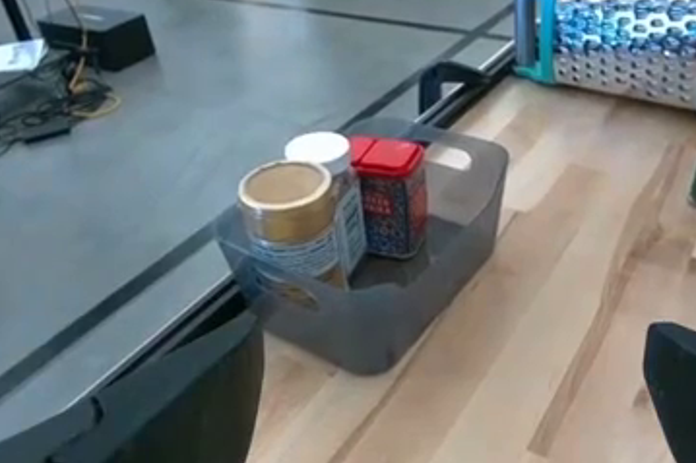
Q1. Tell me the along-axis distance from the gripper's tips to the grey translucent bin at (357, 326). Use centimetres.
A1. approximately 21.6 centimeters

Q2. How close are the fingertips to the small red box at (386, 159), distance-wise? Use centimetres.
A2. approximately 31.5 centimeters

Q3. Does the grey translucent bin at (357, 326) appear on the left or right relative to the tool tip?
A3. left

